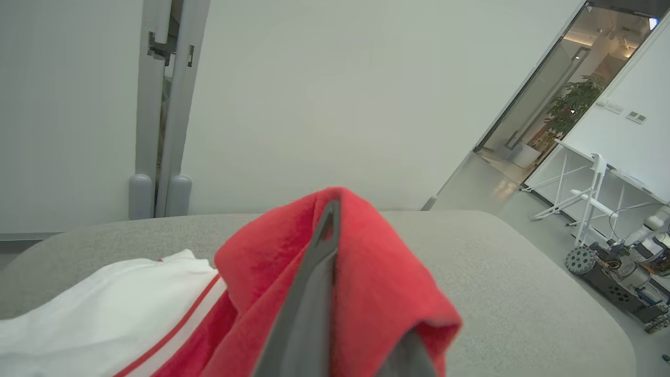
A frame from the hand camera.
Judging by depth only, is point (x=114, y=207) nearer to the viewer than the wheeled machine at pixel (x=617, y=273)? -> yes
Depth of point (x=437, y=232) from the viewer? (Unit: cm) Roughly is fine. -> 55 cm
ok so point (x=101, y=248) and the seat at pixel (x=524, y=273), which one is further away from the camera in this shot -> the seat at pixel (x=524, y=273)
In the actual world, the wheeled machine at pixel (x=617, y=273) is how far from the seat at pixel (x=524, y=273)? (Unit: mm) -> 2136 mm
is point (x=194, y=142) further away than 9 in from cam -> yes
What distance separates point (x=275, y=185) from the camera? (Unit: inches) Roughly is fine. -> 28 in
